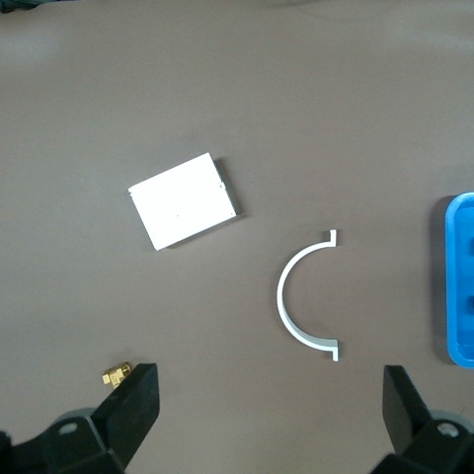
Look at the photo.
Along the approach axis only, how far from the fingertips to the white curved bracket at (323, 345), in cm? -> Approximately 40.8 centimetres
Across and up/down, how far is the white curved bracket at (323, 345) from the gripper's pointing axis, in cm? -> 5.3 centimetres to the right and 13.2 centimetres down
